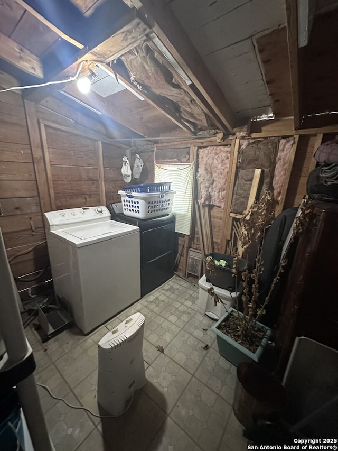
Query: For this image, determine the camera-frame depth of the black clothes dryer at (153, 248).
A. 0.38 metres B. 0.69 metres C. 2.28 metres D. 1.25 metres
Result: C
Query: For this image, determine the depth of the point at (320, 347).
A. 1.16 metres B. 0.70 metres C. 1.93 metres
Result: A
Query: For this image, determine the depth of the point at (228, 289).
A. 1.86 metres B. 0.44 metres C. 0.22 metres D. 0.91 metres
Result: A
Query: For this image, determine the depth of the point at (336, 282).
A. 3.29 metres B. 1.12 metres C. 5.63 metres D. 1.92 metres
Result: B
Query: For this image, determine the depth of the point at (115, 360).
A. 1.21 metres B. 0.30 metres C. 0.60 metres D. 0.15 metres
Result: A
